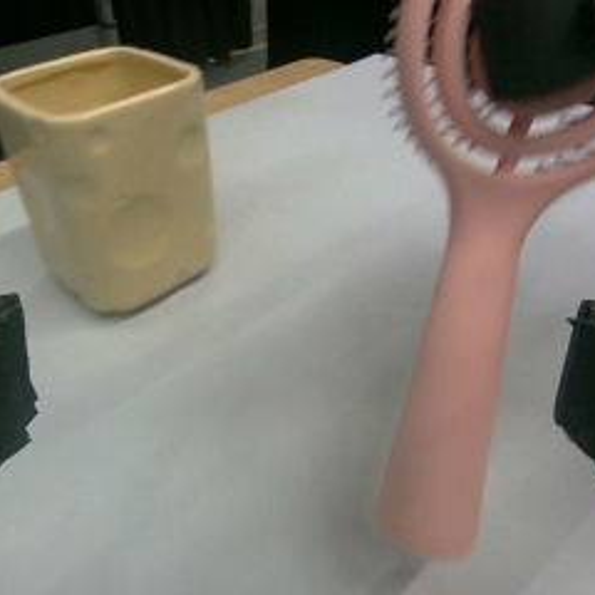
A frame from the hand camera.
For someone standing opposite the camera and facing it, is the cup to their left or right of the pink hairbrush?
[A] left [B] right
Answer:
B
If the two were slid sideways, each keeping its distance from the camera, until they overlapped in the picture, which of the cup or the pink hairbrush would be on top?
[A] the pink hairbrush [B] the cup
Answer:
A
To move the cup onto the spot of the pink hairbrush by the shortest path, which way does it go in the image, right or left?
[A] right [B] left
Answer:
A
In a depth map from this camera where larger values mean farther, would the cup have a smaller value than the pink hairbrush?
[A] no [B] yes
Answer:
A
